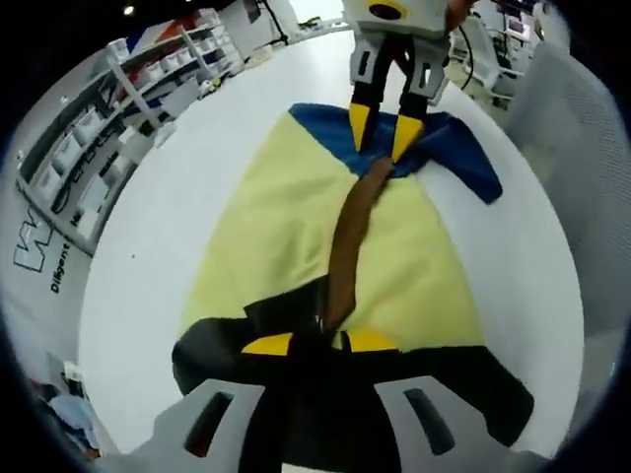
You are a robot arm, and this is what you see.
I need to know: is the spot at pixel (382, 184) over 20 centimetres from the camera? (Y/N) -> N
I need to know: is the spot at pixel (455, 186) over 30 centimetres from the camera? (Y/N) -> N
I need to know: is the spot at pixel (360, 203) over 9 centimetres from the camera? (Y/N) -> Y
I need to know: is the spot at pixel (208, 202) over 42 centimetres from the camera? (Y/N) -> N
